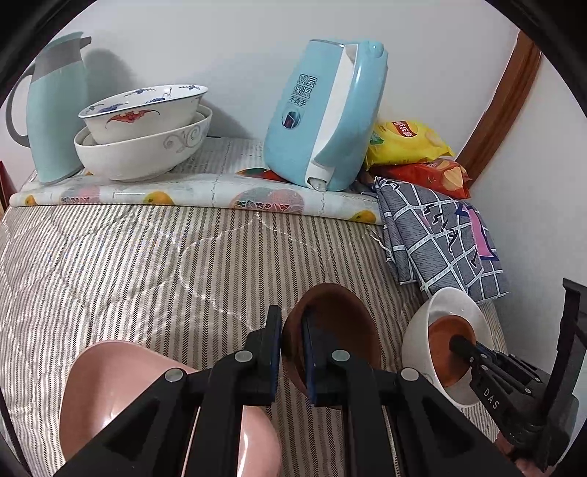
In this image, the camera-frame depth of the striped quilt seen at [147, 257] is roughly 18.8 centimeters.
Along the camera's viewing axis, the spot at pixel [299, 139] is 24.4 centimeters out.
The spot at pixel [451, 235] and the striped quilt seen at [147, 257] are 38.8 centimeters apart.
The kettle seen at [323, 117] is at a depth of 21.7 centimeters.
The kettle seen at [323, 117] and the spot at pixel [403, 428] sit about 26.7 centimeters from each other.
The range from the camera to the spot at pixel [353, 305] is 13.5 centimeters.
